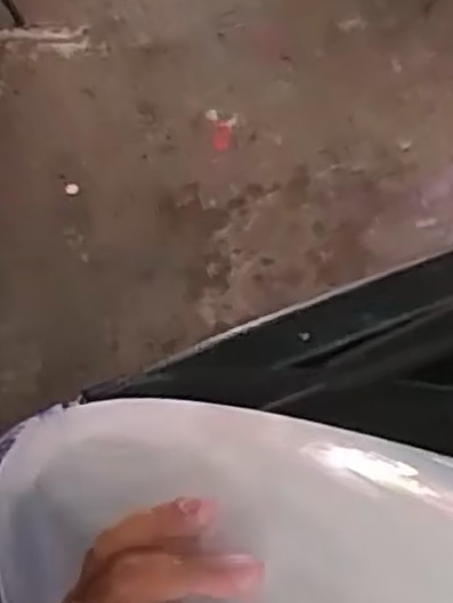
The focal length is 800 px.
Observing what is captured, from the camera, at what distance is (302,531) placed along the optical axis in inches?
11.97

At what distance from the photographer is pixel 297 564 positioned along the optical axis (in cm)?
29.5

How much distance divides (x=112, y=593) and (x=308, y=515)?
81 mm

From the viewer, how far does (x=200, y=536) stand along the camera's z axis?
1.033 ft

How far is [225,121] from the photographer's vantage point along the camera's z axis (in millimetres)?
2788

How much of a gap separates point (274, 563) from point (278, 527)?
1.4cm

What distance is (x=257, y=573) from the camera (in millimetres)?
303

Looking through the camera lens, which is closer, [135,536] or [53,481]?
[135,536]

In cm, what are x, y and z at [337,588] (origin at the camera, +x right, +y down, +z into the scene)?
(3.6, 9.5, 27.8)

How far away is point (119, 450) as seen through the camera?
1.419ft

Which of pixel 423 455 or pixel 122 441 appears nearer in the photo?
pixel 423 455

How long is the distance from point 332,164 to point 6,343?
137.4 centimetres

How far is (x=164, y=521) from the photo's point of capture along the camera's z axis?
1.058 ft

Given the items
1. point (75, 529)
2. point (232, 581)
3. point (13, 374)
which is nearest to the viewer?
point (232, 581)

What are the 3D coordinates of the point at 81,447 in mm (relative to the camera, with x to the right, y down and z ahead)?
(-85, 85, 473)

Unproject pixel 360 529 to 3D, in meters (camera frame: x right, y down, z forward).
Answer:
(0.046, 0.079, 0.290)

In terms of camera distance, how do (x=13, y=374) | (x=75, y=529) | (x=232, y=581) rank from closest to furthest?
(x=232, y=581) < (x=75, y=529) < (x=13, y=374)

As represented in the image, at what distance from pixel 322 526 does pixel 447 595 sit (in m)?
0.062

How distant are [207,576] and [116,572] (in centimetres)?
3.7

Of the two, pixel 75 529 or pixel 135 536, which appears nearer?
pixel 135 536

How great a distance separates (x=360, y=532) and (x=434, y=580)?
3.9 centimetres

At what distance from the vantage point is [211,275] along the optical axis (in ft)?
7.808

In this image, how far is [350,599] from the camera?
0.273 m
